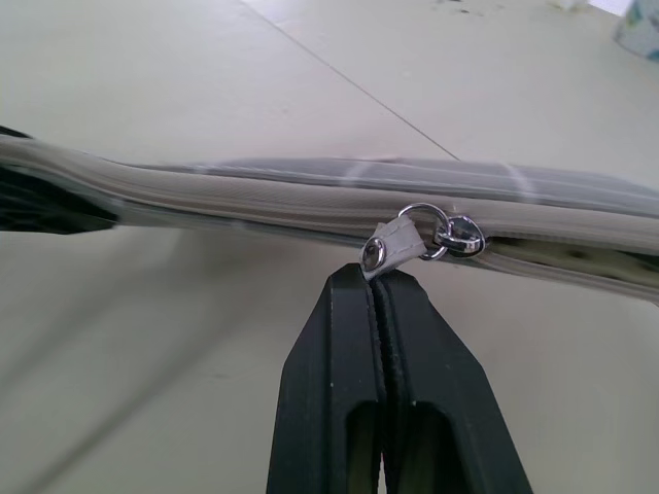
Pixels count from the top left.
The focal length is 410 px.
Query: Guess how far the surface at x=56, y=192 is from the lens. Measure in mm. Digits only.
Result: 119
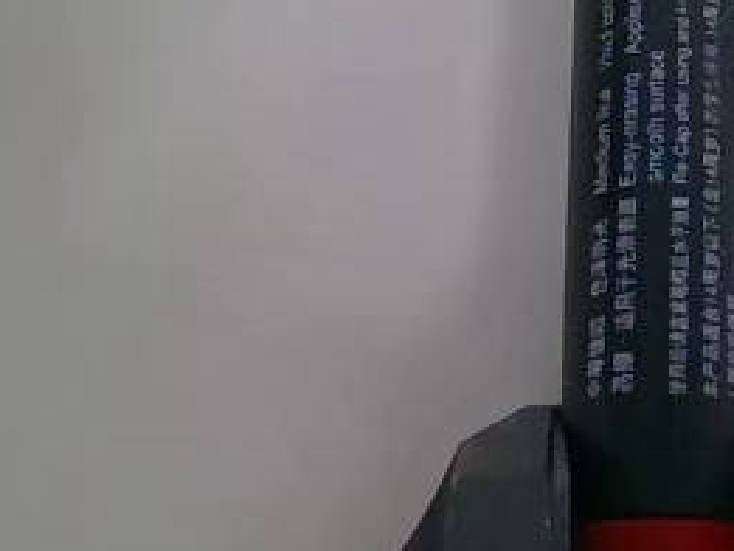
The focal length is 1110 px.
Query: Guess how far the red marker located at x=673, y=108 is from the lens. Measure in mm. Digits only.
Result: 91
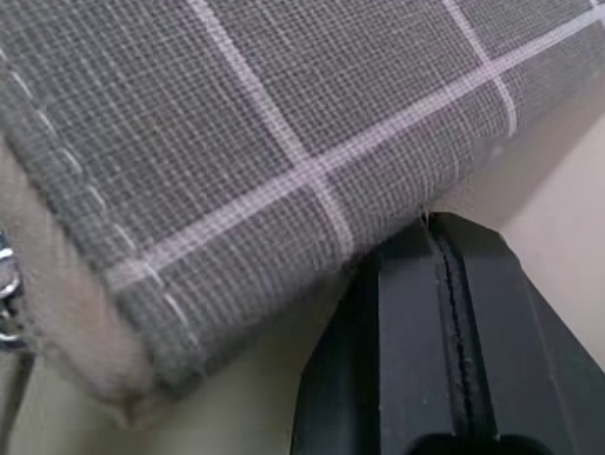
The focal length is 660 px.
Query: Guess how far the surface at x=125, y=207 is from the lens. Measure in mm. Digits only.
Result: 62
